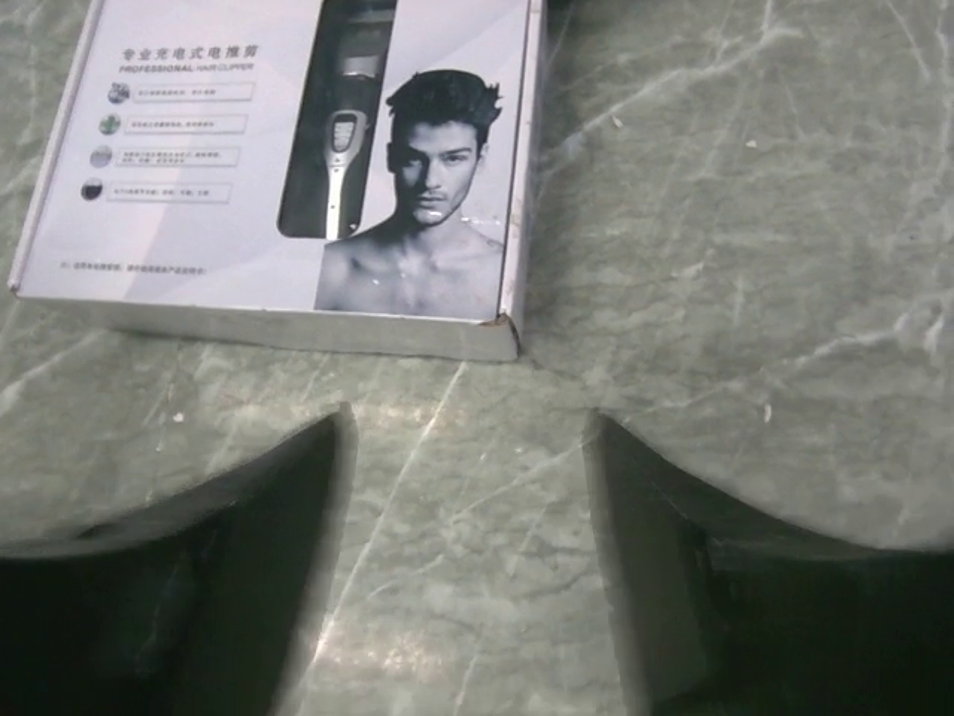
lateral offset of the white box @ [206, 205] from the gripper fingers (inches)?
5.6 to the left
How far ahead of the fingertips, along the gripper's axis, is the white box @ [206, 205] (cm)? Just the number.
17.2
